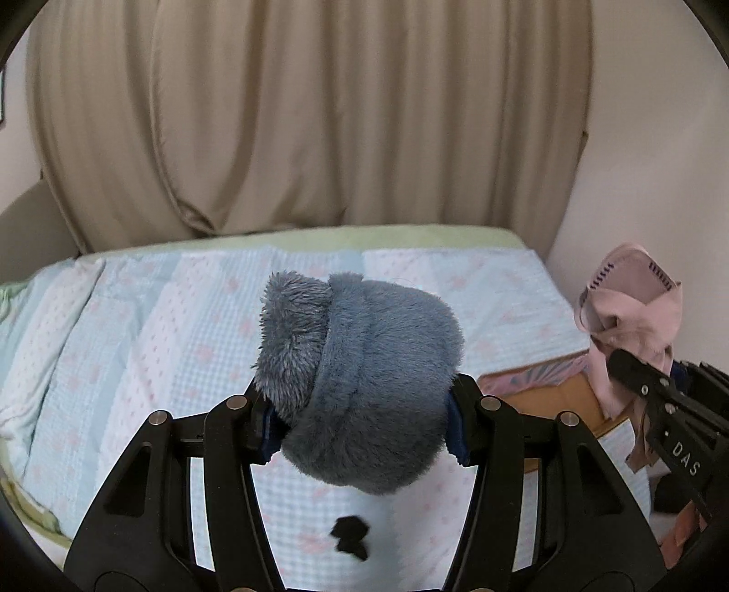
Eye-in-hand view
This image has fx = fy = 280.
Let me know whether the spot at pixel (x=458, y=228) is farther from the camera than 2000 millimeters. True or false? False.
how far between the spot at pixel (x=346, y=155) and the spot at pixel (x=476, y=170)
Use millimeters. 406 millimeters.
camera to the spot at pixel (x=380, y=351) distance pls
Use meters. 0.084 meters.
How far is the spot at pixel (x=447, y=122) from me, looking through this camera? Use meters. 0.689 meters.
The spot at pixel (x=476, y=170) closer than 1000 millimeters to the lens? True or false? True.
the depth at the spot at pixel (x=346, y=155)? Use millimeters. 770 millimeters.
